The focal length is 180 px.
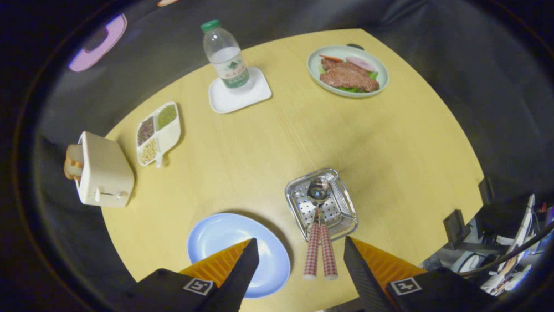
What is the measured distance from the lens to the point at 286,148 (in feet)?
1.13

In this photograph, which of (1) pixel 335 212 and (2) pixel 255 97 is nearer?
(1) pixel 335 212

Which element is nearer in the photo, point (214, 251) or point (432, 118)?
point (214, 251)

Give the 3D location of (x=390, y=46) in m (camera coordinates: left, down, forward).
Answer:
(-0.519, -0.654, 0.610)

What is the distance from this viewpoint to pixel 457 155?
0.925 feet

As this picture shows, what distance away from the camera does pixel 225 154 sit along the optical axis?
1.169ft

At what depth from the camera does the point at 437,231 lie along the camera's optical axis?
0.24 metres

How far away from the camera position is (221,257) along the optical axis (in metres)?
0.10

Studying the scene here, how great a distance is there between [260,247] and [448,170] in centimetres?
45.1

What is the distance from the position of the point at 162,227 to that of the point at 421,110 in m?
0.70

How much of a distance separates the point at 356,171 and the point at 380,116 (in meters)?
0.16

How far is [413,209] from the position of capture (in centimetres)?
26.9

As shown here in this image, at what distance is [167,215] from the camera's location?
1.083 ft

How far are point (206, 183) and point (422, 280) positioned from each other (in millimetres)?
366

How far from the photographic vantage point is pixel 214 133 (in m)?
0.37

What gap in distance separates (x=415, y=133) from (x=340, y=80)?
21.8cm

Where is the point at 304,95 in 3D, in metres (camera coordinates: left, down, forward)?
(-0.056, -0.154, 0.378)

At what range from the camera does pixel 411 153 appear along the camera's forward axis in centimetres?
30.5

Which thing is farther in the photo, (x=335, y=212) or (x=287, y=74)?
(x=287, y=74)

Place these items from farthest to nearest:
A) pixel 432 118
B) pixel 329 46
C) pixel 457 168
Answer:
pixel 329 46 → pixel 432 118 → pixel 457 168

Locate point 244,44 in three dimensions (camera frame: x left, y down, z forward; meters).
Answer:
(0.130, -0.434, 0.496)

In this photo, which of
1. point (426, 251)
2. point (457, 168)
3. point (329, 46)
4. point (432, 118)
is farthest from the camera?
point (329, 46)

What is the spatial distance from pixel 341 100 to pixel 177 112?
390mm
